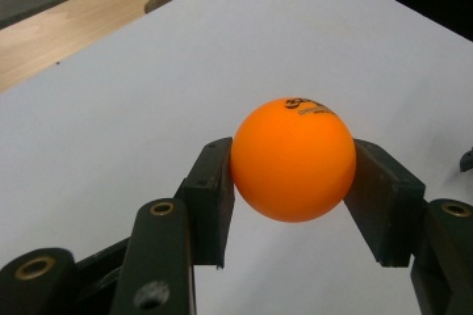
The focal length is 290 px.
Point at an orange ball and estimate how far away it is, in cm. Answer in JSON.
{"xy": [293, 158], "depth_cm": 8.2}
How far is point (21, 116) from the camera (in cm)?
24.6
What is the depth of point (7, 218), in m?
0.208
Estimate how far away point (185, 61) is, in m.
0.302
